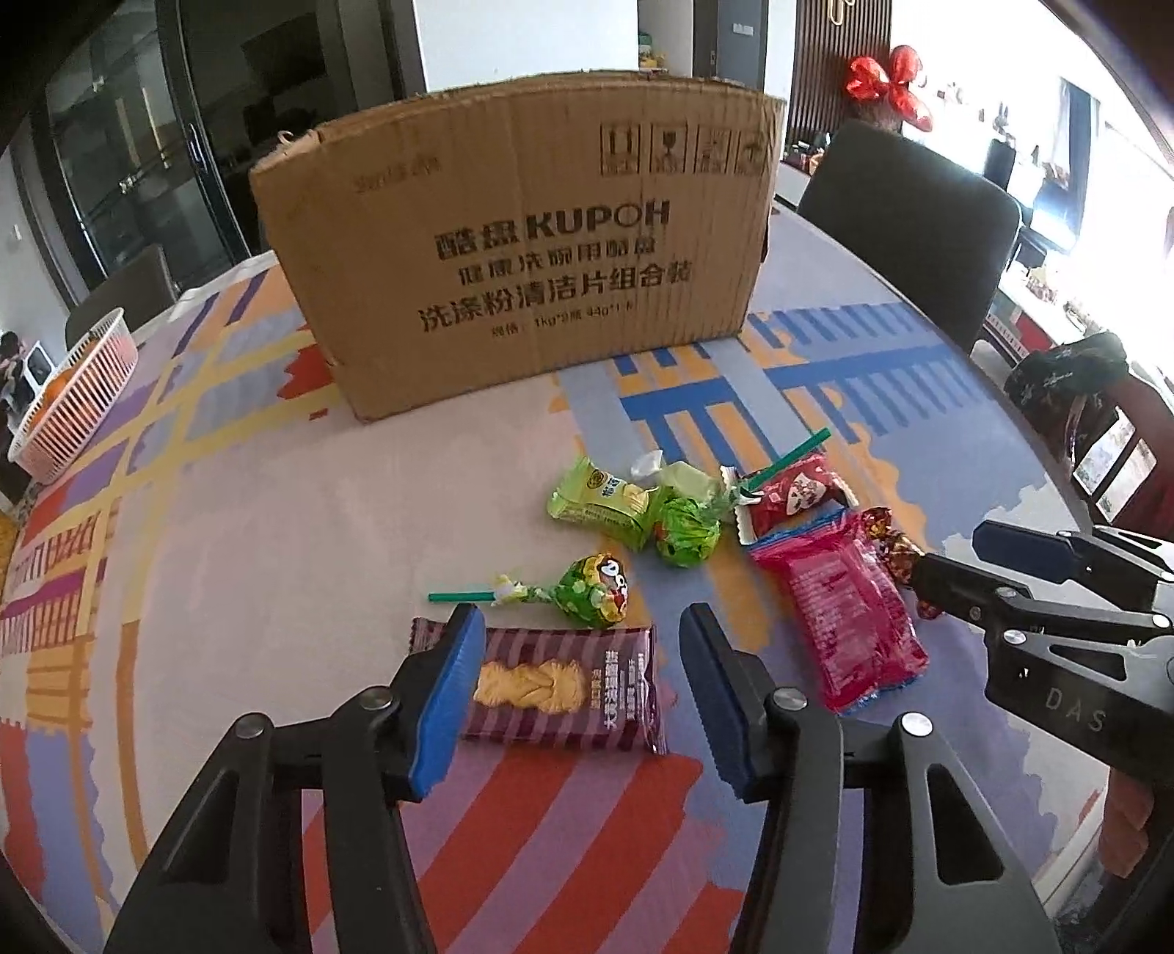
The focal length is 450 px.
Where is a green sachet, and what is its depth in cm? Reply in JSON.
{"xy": [593, 498], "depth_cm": 17.8}
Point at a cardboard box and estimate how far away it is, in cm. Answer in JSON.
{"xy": [478, 236], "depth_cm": 15.9}
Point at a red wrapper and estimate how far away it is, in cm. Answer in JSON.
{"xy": [548, 687], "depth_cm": 13.9}
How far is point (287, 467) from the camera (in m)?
0.214
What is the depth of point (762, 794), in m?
0.061
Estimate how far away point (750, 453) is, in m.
0.203
